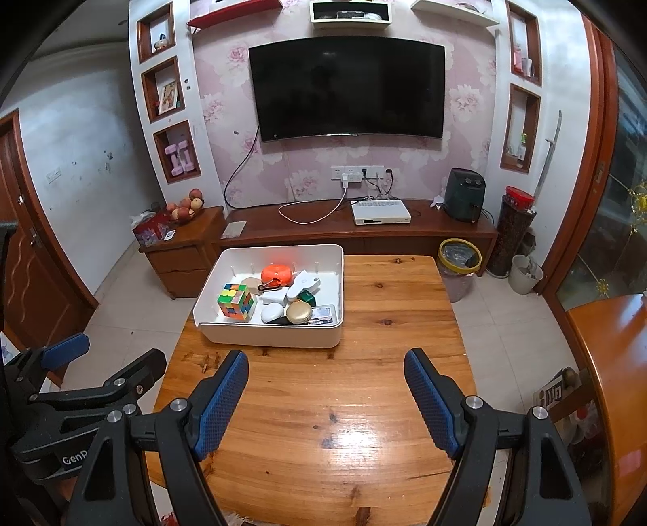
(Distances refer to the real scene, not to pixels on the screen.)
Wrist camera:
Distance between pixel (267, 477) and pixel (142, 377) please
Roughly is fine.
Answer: 34 centimetres.
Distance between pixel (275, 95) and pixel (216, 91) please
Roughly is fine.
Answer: 39 centimetres.
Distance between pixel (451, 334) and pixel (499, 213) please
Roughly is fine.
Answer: 147 centimetres.
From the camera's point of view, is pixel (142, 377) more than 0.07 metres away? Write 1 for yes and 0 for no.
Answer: 1
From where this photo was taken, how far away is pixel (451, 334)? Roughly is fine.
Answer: 49 centimetres.
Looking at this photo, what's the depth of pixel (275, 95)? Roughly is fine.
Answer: 104 centimetres.
